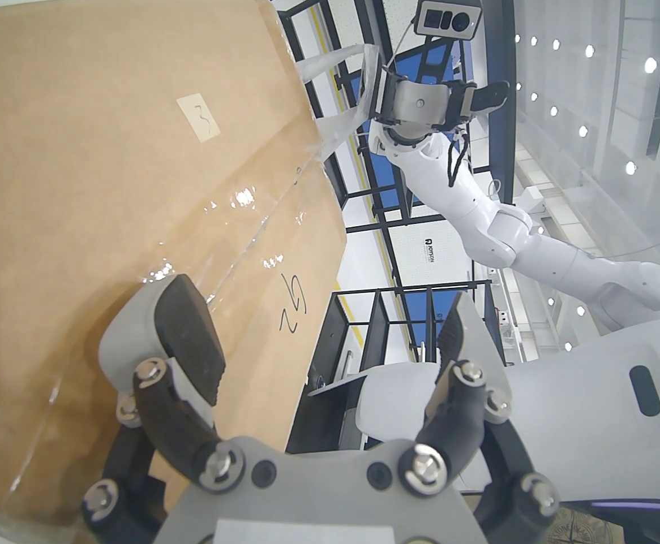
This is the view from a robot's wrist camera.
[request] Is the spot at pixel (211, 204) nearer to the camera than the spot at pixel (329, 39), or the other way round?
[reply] The spot at pixel (211, 204), I think.
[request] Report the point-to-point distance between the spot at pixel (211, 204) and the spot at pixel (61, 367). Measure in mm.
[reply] That's roughly 90 mm.
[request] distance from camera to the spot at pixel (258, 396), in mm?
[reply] It's about 154 mm away.
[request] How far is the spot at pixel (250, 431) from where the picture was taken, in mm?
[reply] I'd say 145 mm.
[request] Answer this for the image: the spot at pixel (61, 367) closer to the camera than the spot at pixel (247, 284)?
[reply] yes
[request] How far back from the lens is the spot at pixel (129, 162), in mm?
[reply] Depth: 96 mm.
